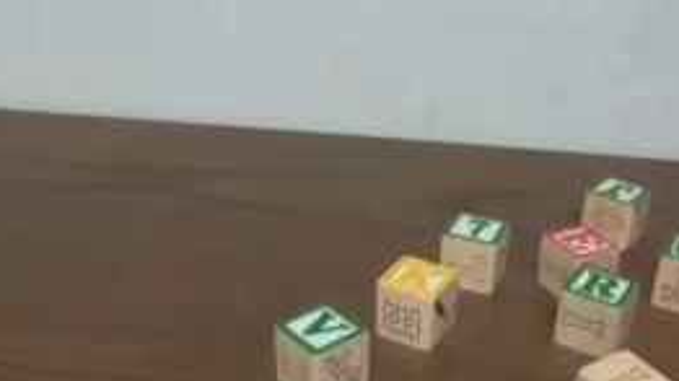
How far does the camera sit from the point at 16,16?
2.123 feet

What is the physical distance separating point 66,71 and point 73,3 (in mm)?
53

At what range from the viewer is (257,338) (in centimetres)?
40.6

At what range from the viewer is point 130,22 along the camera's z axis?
2.074ft

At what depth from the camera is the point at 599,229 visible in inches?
19.00

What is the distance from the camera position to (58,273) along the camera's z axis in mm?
462

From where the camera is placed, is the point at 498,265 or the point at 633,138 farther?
the point at 633,138

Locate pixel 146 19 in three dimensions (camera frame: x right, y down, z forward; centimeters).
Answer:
(-13.6, -12.0, 62.9)

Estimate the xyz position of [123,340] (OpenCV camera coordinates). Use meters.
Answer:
(-0.102, 0.072, 0.405)

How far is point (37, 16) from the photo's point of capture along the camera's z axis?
64.4 centimetres

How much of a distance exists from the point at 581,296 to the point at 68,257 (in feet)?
0.912

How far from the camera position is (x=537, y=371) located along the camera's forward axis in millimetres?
379

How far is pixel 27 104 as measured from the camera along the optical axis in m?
0.676

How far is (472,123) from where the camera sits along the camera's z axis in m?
0.615

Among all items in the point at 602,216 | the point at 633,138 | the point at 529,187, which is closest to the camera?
the point at 602,216

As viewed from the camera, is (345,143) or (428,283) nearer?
(428,283)

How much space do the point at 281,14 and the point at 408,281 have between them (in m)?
0.279

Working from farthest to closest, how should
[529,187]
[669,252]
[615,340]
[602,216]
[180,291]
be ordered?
[529,187]
[602,216]
[180,291]
[669,252]
[615,340]

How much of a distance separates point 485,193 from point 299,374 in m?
0.233

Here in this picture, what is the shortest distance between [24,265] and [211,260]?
100mm

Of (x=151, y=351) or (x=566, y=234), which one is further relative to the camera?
(x=566, y=234)

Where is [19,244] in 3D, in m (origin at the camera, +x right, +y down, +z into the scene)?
(-0.179, 0.032, 0.489)

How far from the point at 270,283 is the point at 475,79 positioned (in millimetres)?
239
